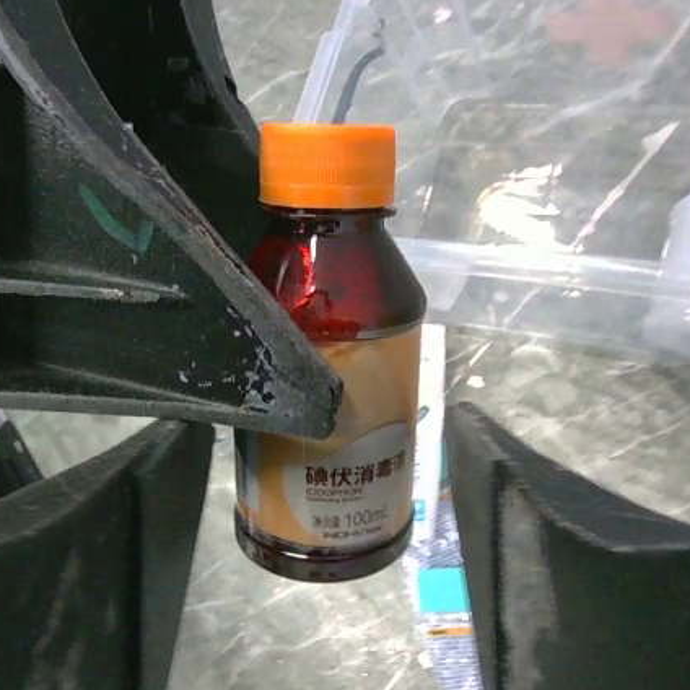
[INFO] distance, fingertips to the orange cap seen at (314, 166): 2.2 in.
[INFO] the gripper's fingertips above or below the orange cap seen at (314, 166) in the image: Below.
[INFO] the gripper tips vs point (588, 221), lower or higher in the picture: Lower.
